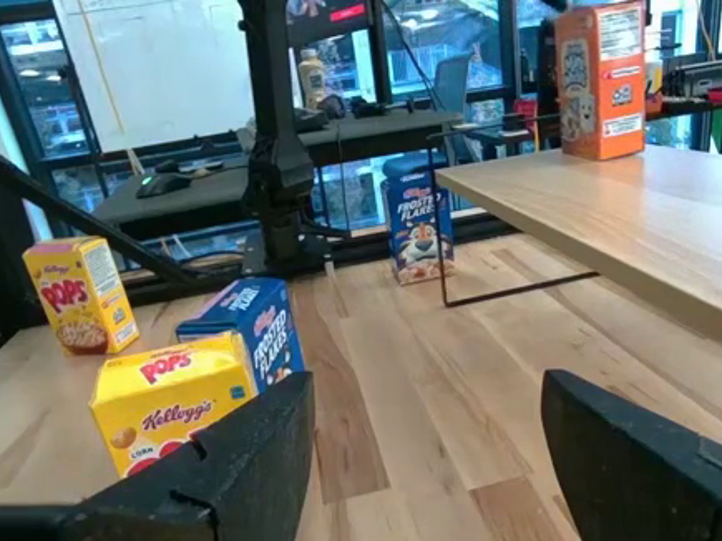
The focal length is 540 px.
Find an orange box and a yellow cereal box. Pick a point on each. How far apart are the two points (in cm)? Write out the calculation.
Orange box: pixel (596, 30), depth ≈ 42.0 cm
Yellow cereal box: pixel (72, 271), depth ≈ 55.0 cm
Gap across the image ≈ 52.1 cm
Depth gap = 55.0 - 42.0 = 13.0 cm
Straight-line distance = √(gap across the image² + depth gap²) = √(52.1² + 13.0²) = 53.7 cm
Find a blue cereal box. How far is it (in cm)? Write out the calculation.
Position in the image: (412, 209)
Edges: (412, 174), (426, 279)
Span in the image = √((426 - 412)² + (279 - 174)²) = 106 px
Actual span ≈ 12.9 cm
Distance = focal length · actual span / span in the image = 540 · 12.9 / 106 = 65.7 cm
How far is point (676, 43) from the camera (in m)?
3.192
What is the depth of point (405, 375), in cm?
46.5
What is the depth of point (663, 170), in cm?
39.8
